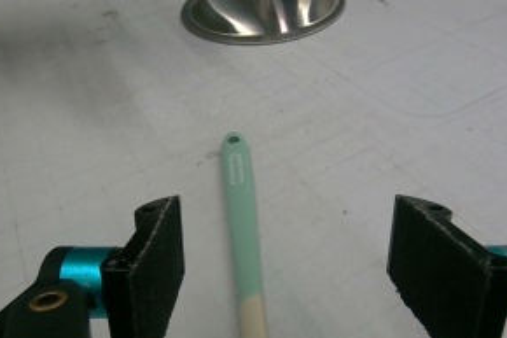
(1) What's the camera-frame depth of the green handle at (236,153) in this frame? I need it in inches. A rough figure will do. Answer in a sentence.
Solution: I'd estimate 9 inches.
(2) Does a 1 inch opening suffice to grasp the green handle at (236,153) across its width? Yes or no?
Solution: Yes
